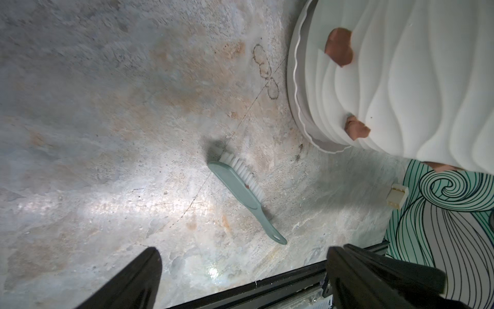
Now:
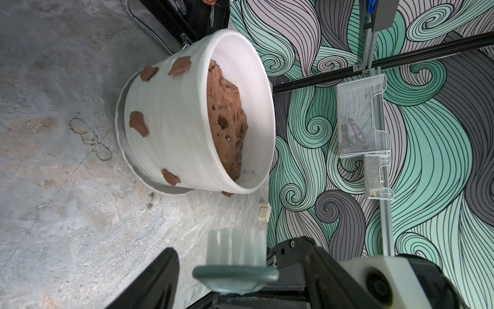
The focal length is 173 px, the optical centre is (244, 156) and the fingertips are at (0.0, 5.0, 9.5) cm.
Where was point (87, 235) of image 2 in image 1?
[251, 173]
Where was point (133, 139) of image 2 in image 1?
[316, 72]
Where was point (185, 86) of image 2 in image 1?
out of view
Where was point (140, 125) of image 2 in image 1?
[341, 49]
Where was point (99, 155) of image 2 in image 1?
[269, 91]
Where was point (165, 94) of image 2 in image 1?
out of view
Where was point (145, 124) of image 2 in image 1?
[351, 47]
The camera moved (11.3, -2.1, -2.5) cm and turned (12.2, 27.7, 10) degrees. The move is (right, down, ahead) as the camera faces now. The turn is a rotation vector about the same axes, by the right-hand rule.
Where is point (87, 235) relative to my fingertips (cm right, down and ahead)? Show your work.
Match in image 1: (251, 173)
Lens distortion: small
With the camera's turn undone = (251, 173) rotated by (-12.2, -27.7, -10) degrees = (167, 222)
Parallax in x = 167 - 87 = 80 px
Pixels from centre = 167 - 244 = -77 px
Depth = (focal length × move right - pixels from centre × move ahead) / parallax = (173 × 11.3 - (-77) × (-2.5)) / 80 = (1954.9 - 192.5) / 80 = 1762.4 / 80 = 22.0 cm
Right of the camera ≈ -20.1 cm
Down from the camera ≈ 9.4 cm
From the fingertips = (right, down, depth) - fingertips = (-20.1, 9.4, 22.0) - (0.0, 5.0, 9.5) = (-20.1, 4.4, 12.5) cm
Between the fingers? no
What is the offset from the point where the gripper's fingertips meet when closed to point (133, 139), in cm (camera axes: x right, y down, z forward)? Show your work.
Match in image 1: (316, 72)
Lens distortion: small
With the camera's turn undone = (316, 72) rotated by (-12.2, -27.7, -10) degrees = (216, 115)
Parallax in x = 216 - 133 = 83 px
Pixels from centre = 216 - 244 = -28 px
Depth = (focal length × move right - pixels from centre × move ahead) / parallax = (173 × 11.3 - (-28) × (-2.5)) / 83 = (1954.9 - 70) / 83 = 1884.9 / 83 = 22.7 cm
Right of the camera = (x - centre x) × depth / focal length = (133 - 244) × 22.7 / 173 = -14.6 cm
Down from the camera = (y - centre y) × depth / focal length = (139 - 156) × 22.7 / 173 = -2.2 cm
From the fingertips = (right, down, depth) - fingertips = (-14.6, -2.2, 22.7) - (0.0, 5.0, 9.5) = (-14.6, -7.2, 13.2) cm
Between the fingers? no
